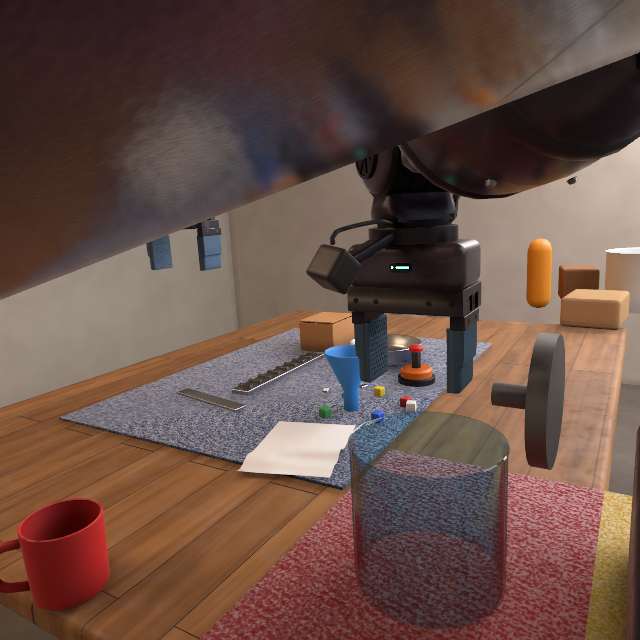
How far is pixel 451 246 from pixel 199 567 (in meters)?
0.513

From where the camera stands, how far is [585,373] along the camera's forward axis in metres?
1.308

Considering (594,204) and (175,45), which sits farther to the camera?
(594,204)

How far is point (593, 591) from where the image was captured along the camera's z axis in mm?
573

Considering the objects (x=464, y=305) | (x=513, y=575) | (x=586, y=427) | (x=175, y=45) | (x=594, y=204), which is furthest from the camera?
(x=594, y=204)

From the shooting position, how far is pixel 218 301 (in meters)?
4.686

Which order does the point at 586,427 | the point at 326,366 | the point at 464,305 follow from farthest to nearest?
1. the point at 326,366
2. the point at 586,427
3. the point at 464,305

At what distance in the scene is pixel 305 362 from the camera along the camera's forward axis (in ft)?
4.830

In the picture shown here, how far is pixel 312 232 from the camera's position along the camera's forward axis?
4325 millimetres

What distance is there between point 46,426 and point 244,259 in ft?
12.051

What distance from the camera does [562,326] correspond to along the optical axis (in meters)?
1.809

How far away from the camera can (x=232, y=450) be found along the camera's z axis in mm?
964

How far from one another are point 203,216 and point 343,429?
3.261ft

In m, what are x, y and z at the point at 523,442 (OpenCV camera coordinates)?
(0.364, 0.219, 0.949)

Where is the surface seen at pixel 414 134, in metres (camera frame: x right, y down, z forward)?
(0.012, -0.023, 0.066)

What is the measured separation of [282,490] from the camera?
828 millimetres

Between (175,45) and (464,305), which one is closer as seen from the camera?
(175,45)

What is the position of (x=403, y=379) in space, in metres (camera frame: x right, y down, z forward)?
(0.200, 0.143, 1.271)

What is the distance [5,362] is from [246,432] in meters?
2.694

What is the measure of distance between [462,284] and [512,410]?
0.803m

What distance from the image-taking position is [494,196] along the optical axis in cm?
31.2

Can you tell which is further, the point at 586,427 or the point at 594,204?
the point at 594,204

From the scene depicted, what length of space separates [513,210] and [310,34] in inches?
148.51
